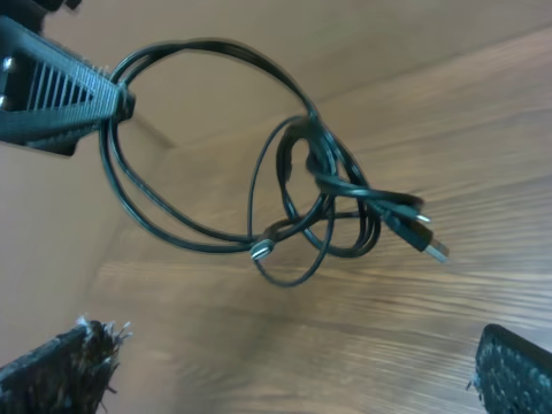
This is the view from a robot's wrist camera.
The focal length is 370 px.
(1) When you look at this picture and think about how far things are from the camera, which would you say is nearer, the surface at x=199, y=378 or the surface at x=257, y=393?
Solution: The surface at x=257, y=393.
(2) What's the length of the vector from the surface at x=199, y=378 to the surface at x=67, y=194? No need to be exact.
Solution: 65 cm.
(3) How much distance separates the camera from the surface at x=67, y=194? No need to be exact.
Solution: 98 cm.
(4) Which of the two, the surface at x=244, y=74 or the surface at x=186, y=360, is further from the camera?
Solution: The surface at x=244, y=74.
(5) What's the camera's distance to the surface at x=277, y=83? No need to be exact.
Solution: 78 cm.
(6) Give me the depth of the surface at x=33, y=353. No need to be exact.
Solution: 8 cm.
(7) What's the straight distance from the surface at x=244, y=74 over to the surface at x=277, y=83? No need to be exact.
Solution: 7 cm.
